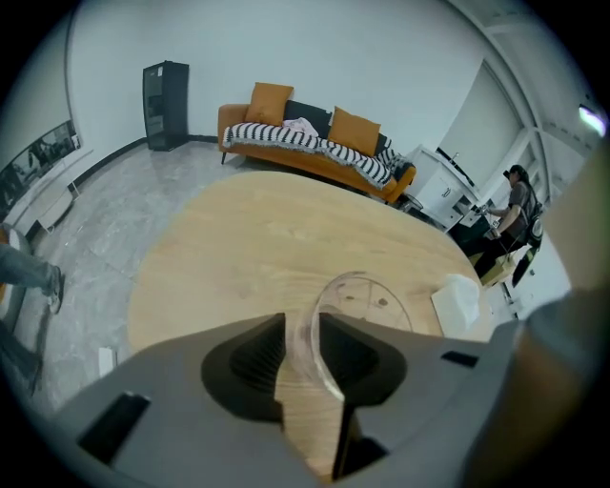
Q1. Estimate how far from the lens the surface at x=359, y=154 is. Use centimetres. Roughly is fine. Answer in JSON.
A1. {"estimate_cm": 116}

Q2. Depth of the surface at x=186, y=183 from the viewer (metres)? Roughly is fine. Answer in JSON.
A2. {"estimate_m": 0.90}

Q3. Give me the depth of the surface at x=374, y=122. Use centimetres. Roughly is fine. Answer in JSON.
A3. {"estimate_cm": 112}

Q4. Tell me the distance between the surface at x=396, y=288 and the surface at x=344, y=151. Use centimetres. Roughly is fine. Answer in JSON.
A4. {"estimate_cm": 125}

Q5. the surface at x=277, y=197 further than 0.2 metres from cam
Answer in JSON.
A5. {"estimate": true}

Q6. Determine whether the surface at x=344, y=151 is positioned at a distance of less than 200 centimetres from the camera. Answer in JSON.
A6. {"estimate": true}

